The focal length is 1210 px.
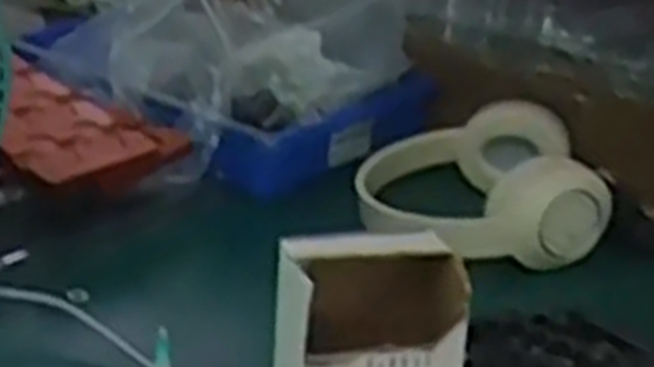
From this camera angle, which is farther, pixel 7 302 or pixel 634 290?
pixel 634 290

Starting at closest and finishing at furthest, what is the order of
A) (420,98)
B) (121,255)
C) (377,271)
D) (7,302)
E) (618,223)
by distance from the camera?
(377,271) < (7,302) < (121,255) < (618,223) < (420,98)

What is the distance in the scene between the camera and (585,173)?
0.905 m

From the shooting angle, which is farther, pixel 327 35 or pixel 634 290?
pixel 327 35

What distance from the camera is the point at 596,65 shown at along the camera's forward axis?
94.2cm

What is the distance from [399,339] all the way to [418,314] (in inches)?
0.66

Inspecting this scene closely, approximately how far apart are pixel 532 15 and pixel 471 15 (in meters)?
0.057

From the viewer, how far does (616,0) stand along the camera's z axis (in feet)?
3.485

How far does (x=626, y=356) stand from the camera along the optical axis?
0.718 meters

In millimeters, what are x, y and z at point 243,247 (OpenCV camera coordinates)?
(-66, 51, 954)

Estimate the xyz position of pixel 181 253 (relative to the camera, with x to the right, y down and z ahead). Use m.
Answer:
(-0.109, 0.053, 0.904)

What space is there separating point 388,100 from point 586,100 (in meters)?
0.215

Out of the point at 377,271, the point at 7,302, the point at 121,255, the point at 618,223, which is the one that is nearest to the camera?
the point at 377,271

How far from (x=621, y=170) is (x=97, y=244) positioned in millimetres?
426

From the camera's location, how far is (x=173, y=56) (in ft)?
3.774

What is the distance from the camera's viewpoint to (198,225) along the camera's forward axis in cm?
93.9

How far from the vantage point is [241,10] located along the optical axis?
111.7 cm

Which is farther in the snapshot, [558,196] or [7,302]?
[558,196]

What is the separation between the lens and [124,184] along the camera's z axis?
99.0 cm

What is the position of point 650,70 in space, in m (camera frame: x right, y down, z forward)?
(0.236, -0.083, 0.913)

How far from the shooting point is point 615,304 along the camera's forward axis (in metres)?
0.917

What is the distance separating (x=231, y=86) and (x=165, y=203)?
13.7 centimetres

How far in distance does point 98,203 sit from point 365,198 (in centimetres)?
21.0
